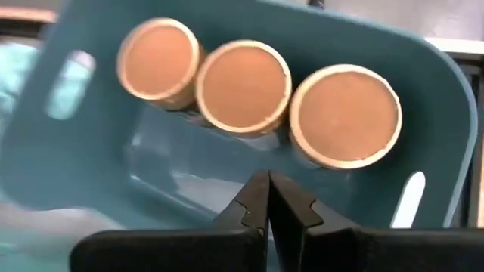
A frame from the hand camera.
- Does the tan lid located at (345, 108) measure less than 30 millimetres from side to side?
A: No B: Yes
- A
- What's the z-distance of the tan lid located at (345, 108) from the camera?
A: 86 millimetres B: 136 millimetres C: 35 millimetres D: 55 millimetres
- B
